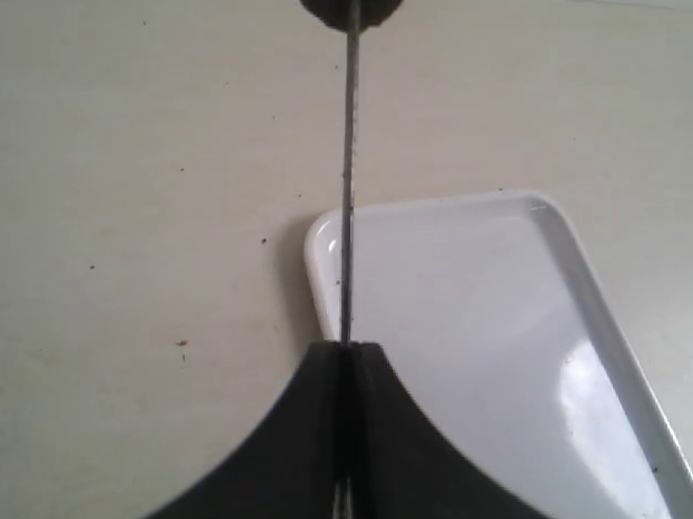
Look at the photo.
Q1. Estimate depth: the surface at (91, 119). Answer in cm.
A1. 31.6 cm

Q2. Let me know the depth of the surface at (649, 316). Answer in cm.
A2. 38.0 cm

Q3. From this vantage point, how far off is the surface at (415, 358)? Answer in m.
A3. 0.311 m

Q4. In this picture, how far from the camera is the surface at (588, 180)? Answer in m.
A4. 0.422 m

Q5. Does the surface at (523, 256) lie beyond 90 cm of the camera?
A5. nope

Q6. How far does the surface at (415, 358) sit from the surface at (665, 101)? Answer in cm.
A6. 37.3 cm

